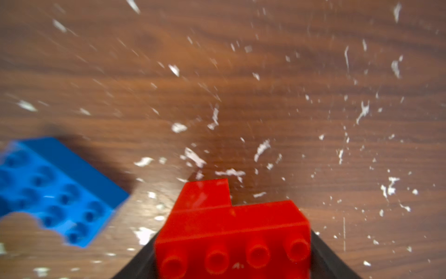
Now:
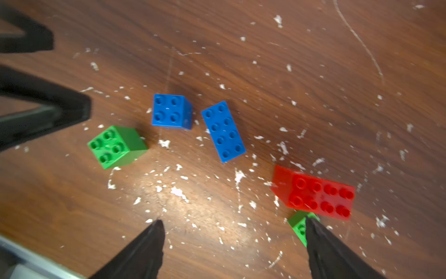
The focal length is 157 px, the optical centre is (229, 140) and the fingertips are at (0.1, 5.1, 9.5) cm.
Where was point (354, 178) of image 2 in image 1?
[329, 147]
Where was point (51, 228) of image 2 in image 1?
out of view
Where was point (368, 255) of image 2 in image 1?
[382, 239]
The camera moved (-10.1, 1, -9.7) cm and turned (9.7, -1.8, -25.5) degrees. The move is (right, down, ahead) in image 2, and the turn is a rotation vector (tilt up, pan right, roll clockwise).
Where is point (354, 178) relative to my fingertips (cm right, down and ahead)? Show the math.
Match in image 1: (329, 147)
Lens distortion: small
Without the rotation = (329, 147) rotated by (-9.7, 1.8, 25.5) degrees = (321, 221)
Shift in y = 221 − 178 = 43 px
Pixels from centre = 221 − 140 = 81 px
Depth = (focal length × move down − pixels from centre × move ahead) / shift = (157 × 1 − 81 × (-9.7)) / 43 = (157 − (-785.7)) / 43 = 942.7 / 43 = 21.9 cm
Right of the camera ≈ 17.5 cm
Down from the camera ≈ 5.0 cm
Offset = (right, down, depth) − fingertips = (17.5, 5.0, 21.9) − (0.1, 5.1, 9.5) = (17.4, -0.1, 12.4) cm
Between the fingers? no
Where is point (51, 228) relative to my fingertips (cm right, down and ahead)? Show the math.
Match in image 1: out of view, so can't triangulate
Depth ≈ 20.0 cm
Right of the camera ≈ -22.8 cm
Down from the camera ≈ 10.4 cm
Offset = (right, down, depth) − fingertips = (-22.8, 10.4, 20.0) − (0.1, 5.1, 9.5) = (-22.9, 5.3, 10.5) cm
Between the fingers? no
